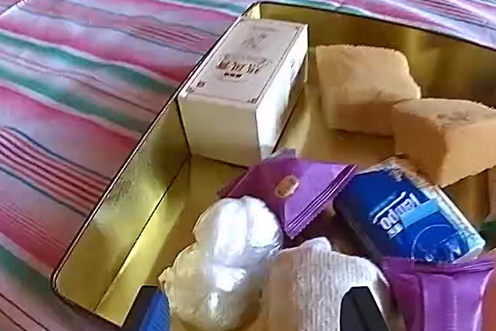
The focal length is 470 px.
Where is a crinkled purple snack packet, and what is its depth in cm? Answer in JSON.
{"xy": [295, 188], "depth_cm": 23.7}
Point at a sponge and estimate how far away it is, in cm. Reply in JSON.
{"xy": [451, 137], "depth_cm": 23.1}
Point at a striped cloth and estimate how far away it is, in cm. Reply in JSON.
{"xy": [8, 89], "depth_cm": 35.3}
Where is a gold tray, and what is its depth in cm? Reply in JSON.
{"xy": [143, 219], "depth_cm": 26.1}
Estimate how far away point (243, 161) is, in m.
0.288
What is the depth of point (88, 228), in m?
0.202
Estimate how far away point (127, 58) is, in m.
0.379
